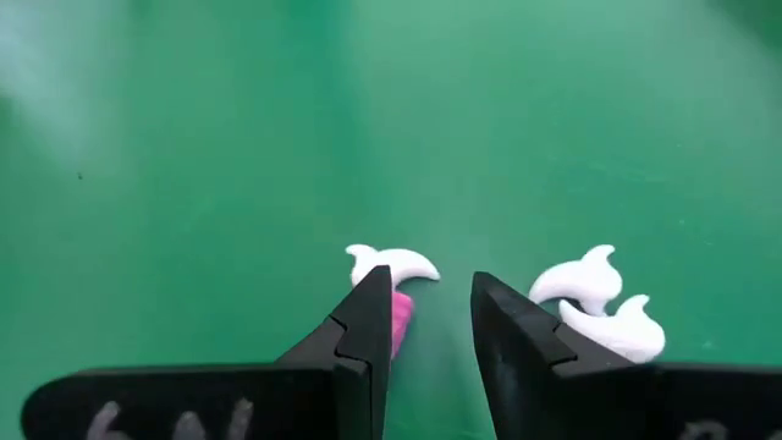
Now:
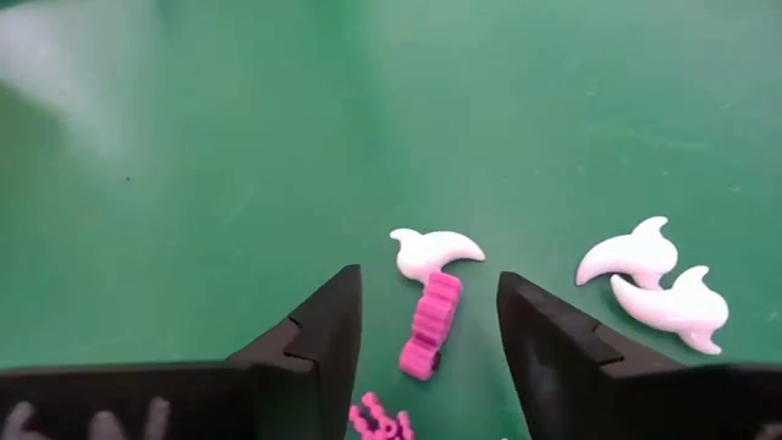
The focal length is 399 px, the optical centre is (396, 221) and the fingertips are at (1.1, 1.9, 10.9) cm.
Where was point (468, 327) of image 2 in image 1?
[418, 346]
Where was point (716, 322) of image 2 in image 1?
[654, 349]
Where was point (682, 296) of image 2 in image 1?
[624, 323]
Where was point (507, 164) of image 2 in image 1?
[467, 186]
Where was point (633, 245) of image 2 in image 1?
[581, 271]
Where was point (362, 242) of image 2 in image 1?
[319, 256]
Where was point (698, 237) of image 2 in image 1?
[643, 268]
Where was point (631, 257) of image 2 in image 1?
[579, 283]
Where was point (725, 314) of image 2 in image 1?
[662, 342]
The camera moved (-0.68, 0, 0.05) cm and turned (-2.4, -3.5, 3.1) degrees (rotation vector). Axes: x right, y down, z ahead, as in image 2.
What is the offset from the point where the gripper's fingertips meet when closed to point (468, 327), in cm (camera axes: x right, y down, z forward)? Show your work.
Match in image 1: (418, 346)
Lens distortion: small
Without the rotation = (418, 346) rotated by (2.4, 3.5, -3.1) degrees = (448, 327)
Disparity in x = 448 - 468 = -20 px
Pixels from centre = 448 - 396 = 52 px
Depth = (focal length * move right - pixels from centre * move ahead) / disparity = (399 * (-0.68) - 52 * 0.05) / (-20) = (-271.32 - 2.6) / (-20) = -273.92 / (-20) = 13.7 cm
Right of the camera = (x - centre x) * depth / focal length = (468 - 396) * 13.7 / 399 = 2.5 cm
Down from the camera = (y - centre y) * depth / focal length = (327 - 221) * 13.7 / 399 = 3.6 cm
From the fingertips = (right, down, depth) - fingertips = (2.5, 3.6, 13.7) - (1.1, 1.9, 10.9) = (1.4, 1.7, 2.8) cm
Between the fingers? no
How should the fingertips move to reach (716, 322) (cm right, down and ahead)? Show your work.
Match in image 1: (654, 349)
Lens distortion: small
Without the rotation = (654, 349) rotated by (2.4, 3.5, -3.1) degrees = (693, 321)
Disparity in x = 693 - 716 = -23 px
Pixels from centre = 693 - 396 = 297 px
Depth = (focal length * move right - pixels from centre * move ahead) / disparity = (399 * (-0.68) - 297 * 0.05) / (-23) = (-271.32 - 14.85) / (-23) = -286.17 / (-23) = 12.4 cm
Right of the camera: about 10.1 cm
Down from the camera: about 3.2 cm
From the fingertips = (right, down, depth) - fingertips = (10.1, 3.2, 12.4) - (1.1, 1.9, 10.9) = (9.0, 1.3, 1.5) cm
Between the fingers? no
